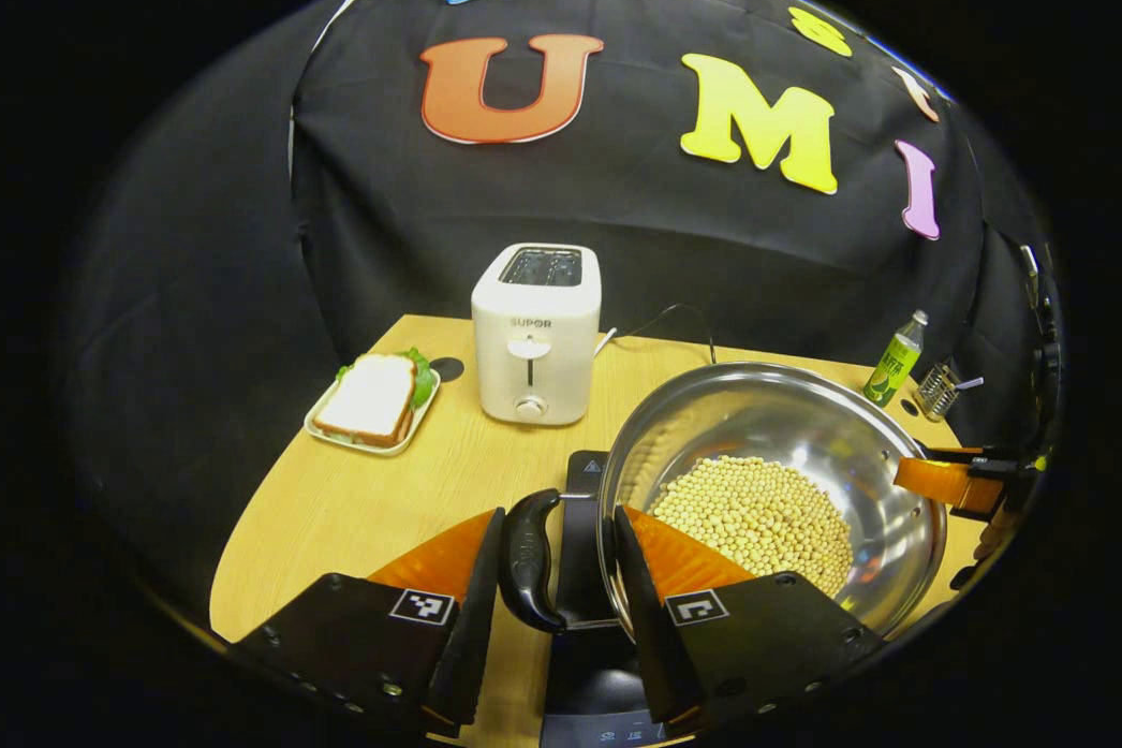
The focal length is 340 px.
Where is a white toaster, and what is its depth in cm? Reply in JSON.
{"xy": [536, 293], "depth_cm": 29.2}
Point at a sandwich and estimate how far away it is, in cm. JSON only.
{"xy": [384, 386], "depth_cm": 33.0}
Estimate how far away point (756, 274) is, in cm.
55.1
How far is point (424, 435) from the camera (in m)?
0.34
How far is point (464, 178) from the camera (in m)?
0.46
